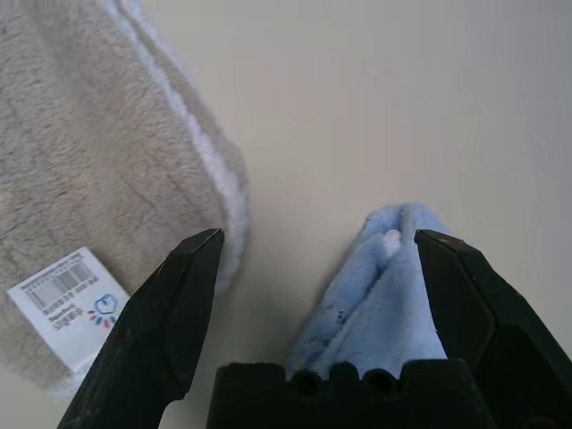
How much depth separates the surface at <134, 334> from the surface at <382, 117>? 18.4 cm.
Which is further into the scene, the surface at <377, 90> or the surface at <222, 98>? The surface at <377, 90>.
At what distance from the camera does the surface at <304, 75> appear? 22.8 cm.
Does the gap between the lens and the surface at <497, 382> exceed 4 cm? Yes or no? Yes.
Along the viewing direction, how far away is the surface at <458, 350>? 8.9 cm.
